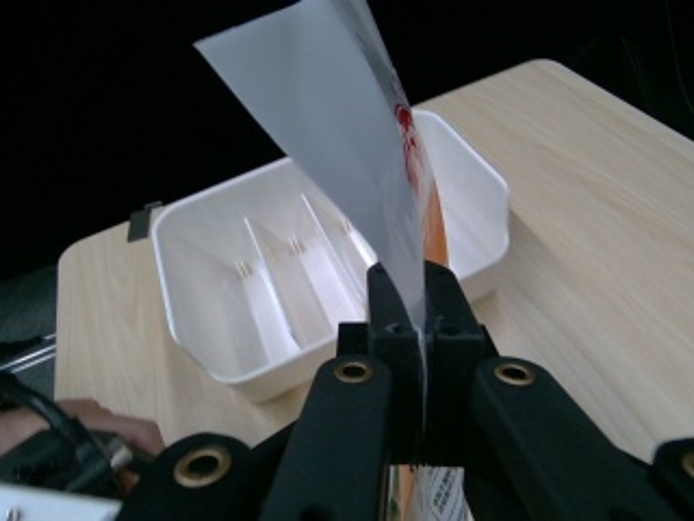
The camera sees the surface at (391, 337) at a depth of 3.0 inches.
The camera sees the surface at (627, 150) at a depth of 17.2 inches.
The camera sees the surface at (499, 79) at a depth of 21.8 inches.
